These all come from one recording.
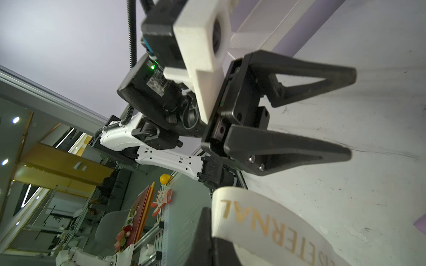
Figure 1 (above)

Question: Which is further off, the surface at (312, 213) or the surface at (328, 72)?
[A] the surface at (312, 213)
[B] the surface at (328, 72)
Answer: [A]

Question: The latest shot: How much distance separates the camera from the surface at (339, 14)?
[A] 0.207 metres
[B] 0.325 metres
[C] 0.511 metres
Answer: [C]

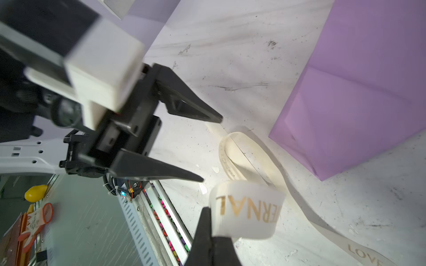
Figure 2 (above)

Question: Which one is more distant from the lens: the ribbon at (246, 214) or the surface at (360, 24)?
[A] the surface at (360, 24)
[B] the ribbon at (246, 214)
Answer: [A]

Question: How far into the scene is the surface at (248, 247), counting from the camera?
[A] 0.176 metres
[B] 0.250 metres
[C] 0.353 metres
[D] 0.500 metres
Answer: [B]

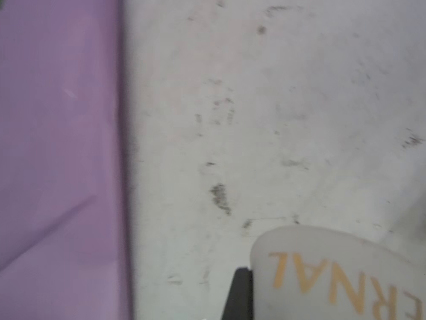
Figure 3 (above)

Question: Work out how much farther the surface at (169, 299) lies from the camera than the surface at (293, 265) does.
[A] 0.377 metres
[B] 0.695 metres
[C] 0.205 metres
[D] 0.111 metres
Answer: [C]

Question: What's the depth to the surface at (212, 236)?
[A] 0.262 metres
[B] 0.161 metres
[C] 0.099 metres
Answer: [A]

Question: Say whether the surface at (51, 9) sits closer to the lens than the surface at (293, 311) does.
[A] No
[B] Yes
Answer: [A]

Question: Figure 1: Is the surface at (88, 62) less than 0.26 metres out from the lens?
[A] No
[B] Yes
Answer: [A]

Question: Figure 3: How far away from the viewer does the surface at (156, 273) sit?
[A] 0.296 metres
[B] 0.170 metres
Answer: [A]

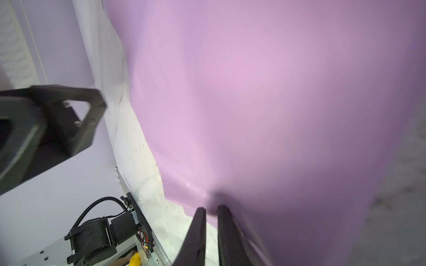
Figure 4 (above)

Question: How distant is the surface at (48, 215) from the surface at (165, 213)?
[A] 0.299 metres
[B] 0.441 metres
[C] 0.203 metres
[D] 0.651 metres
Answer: [D]

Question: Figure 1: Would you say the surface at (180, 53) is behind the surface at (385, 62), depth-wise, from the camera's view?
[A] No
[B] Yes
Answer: [A]

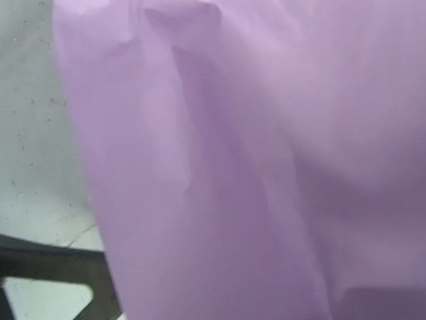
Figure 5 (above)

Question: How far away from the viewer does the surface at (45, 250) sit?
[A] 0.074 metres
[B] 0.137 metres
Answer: [B]

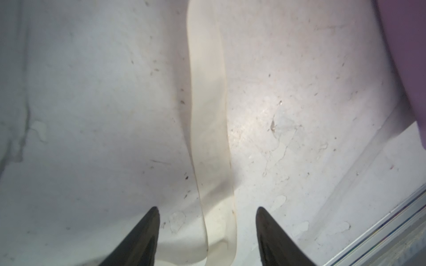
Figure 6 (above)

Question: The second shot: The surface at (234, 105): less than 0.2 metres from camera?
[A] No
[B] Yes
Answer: [A]

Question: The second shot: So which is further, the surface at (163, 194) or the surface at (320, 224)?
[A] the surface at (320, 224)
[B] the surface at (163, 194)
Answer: [B]

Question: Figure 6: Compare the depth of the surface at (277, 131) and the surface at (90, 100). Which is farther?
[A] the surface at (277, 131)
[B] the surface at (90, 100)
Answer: [A]

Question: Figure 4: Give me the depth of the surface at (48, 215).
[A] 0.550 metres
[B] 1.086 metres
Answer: [A]

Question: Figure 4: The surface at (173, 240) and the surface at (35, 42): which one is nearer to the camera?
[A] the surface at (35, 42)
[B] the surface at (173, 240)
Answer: [B]

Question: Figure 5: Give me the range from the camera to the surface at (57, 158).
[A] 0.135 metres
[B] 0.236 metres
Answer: [B]

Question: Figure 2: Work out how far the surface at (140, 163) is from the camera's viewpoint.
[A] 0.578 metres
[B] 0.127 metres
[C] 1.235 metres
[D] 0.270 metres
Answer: [B]

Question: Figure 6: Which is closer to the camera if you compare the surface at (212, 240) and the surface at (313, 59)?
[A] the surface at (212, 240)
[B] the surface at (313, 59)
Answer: [B]

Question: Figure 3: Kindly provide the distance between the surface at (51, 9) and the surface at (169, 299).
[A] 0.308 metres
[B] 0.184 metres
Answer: [A]

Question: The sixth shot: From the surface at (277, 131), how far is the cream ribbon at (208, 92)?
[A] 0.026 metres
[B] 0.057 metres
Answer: [B]

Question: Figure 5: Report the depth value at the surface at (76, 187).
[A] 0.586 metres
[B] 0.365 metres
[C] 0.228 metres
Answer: [C]

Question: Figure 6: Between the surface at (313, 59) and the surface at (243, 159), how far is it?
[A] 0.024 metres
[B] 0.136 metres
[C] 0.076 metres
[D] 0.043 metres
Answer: [C]

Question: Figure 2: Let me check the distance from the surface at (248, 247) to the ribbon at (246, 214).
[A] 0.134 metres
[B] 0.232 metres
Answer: [B]

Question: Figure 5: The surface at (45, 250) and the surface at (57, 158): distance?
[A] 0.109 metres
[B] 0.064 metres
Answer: [A]

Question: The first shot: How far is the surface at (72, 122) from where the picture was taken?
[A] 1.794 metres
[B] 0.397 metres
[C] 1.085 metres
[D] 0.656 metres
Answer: [D]

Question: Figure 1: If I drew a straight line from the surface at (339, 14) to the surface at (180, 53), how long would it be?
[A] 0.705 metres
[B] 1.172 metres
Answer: [A]

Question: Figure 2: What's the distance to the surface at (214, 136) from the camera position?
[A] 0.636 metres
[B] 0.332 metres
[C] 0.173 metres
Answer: [B]

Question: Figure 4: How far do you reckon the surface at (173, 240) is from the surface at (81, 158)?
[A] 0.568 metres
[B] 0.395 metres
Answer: [A]

